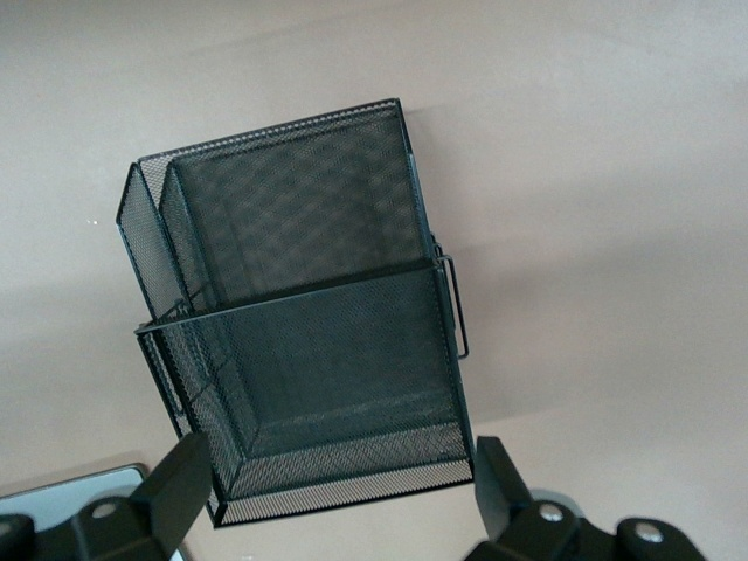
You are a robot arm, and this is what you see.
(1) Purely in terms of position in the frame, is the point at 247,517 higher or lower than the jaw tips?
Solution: Lower.
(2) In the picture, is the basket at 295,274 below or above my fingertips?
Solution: Above.
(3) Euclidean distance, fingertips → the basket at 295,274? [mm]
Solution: 353 mm.
